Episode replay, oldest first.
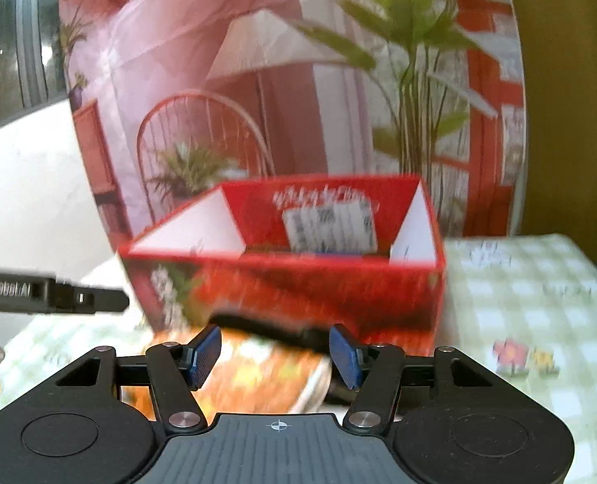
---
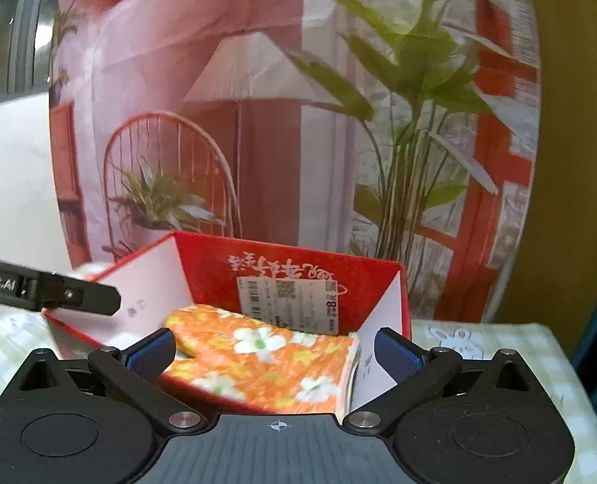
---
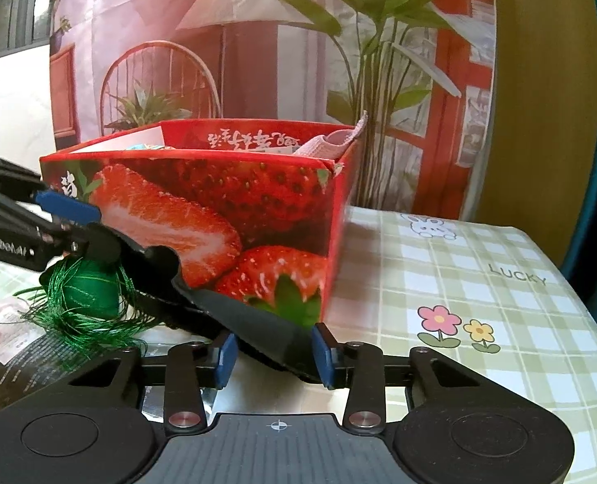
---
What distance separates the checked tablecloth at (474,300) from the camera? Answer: 27.0 centimetres.
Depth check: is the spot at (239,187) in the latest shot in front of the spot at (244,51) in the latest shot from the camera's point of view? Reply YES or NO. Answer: YES.
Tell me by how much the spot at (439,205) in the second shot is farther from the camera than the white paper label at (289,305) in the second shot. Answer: 8.7 centimetres.
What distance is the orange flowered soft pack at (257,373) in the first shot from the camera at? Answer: 22.5 centimetres.
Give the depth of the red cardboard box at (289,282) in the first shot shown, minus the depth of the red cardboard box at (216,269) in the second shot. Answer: -17.5 centimetres.
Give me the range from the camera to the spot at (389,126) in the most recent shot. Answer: 51.9 centimetres.
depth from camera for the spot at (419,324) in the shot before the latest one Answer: 44.9 centimetres.
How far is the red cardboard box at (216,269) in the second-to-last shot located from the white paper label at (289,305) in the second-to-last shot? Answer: 11.0 centimetres.
